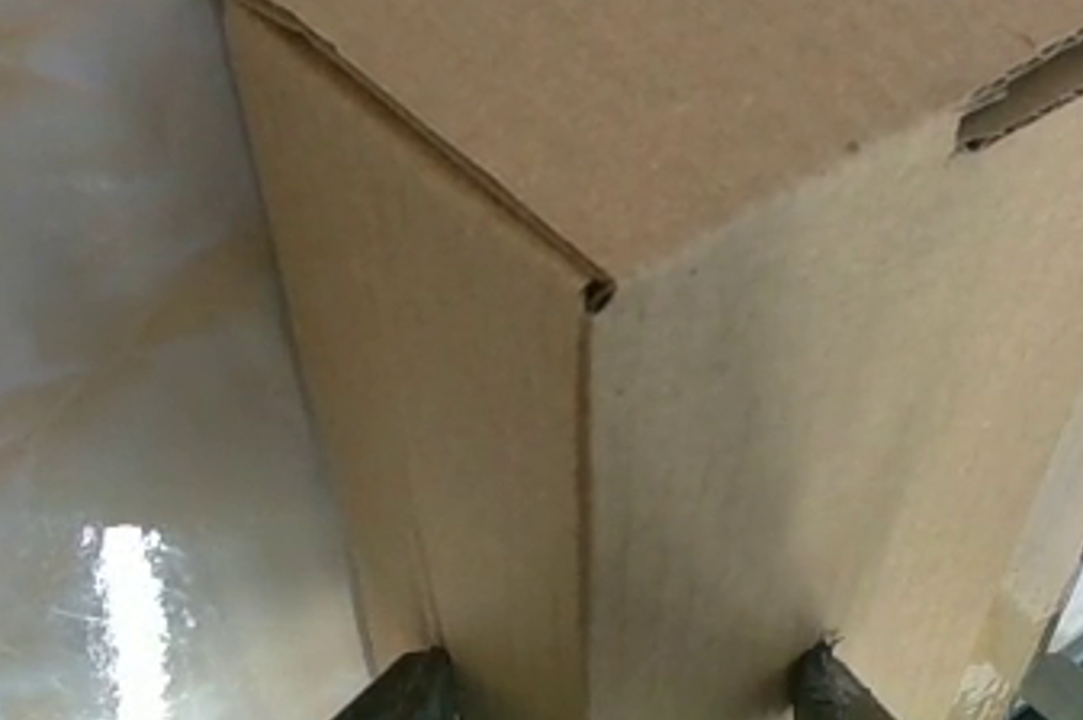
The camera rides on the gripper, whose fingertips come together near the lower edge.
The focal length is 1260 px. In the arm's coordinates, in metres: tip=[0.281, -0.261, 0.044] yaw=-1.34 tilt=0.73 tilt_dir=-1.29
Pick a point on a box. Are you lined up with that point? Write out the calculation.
Box: at (763, 155)
Where the gripper would land if lowered vertically: (619, 687)
Gap right in the image ≈ -0.002 m
Gap up in the image ≈ 0.080 m
Image right, in the arm's axes = (cos(yaw), sin(yaw)) = (cos(-1.34), sin(-1.34)) = (0.229, -0.973)
Image up, in the arm's axes = (-sin(yaw), cos(yaw)) = (0.973, 0.229)
Move = gap right × image right + gap up × image up = -0.002 × (0.229, -0.973) + 0.080 × (0.973, 0.229) = (0.077, 0.020) m
Target = tip + move = (0.281, -0.261) + (0.077, 0.020) = (0.358, -0.241) m
Distance to move = √(0.077² + 0.020²) = 0.080 m
Lined up (within 0.02 m)? 0.080 ≥ 0.02, so no
